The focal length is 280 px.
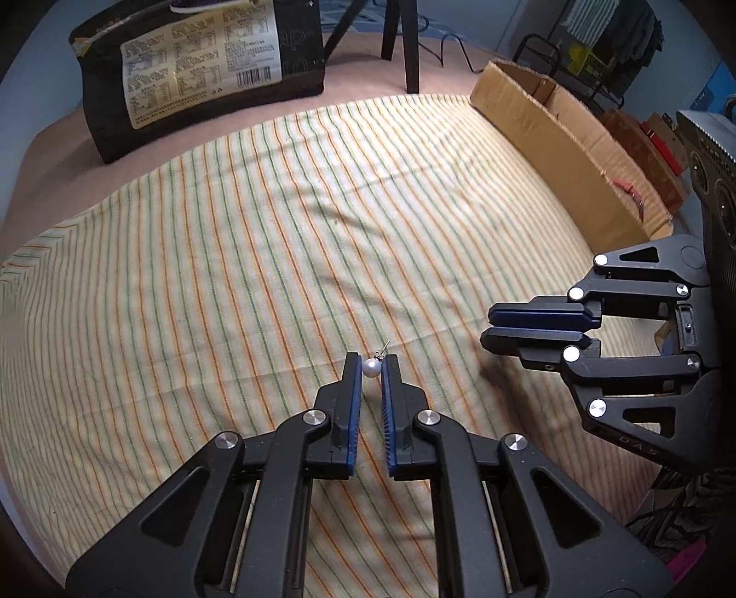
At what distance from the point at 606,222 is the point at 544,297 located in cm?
13.6

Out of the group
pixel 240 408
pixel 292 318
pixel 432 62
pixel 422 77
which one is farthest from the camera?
pixel 432 62

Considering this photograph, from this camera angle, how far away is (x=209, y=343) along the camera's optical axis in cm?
12.3

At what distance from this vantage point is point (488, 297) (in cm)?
16.1

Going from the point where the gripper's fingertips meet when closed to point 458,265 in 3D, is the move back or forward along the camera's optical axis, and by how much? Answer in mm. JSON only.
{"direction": "forward", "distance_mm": 34}

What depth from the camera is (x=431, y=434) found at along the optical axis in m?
0.07

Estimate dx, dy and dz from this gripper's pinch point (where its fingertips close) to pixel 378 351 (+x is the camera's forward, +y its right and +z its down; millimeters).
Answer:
(7, 5, -5)

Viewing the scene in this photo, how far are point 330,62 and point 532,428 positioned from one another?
41.9 centimetres

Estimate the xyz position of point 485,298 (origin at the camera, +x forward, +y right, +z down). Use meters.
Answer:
(0.160, 0.070, 0.005)

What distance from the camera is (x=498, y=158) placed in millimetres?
224

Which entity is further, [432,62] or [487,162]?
[432,62]

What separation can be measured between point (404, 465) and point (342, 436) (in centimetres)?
2.0

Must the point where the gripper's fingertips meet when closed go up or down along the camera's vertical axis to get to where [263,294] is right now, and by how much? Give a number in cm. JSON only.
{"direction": "up", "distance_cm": 3.3}

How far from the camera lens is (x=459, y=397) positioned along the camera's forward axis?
0.443 feet

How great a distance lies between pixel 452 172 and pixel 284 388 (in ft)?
0.62

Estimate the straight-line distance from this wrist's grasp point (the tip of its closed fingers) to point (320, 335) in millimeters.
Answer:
27

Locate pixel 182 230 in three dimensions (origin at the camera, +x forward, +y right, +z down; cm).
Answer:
(14.3, -11.3, -3.6)

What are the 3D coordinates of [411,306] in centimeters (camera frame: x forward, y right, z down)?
(15.0, 2.3, 0.8)

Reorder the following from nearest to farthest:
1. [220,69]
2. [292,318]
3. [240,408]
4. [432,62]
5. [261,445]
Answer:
[261,445] < [240,408] < [292,318] < [220,69] < [432,62]

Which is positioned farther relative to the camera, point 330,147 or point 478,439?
point 330,147

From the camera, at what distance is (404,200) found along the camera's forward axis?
7.05 inches

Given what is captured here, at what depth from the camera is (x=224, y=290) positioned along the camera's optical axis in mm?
135

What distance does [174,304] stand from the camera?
126mm

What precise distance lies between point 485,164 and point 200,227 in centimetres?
22.7

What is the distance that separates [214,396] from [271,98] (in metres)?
0.25

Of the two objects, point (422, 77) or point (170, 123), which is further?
point (422, 77)

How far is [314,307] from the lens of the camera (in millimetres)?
141
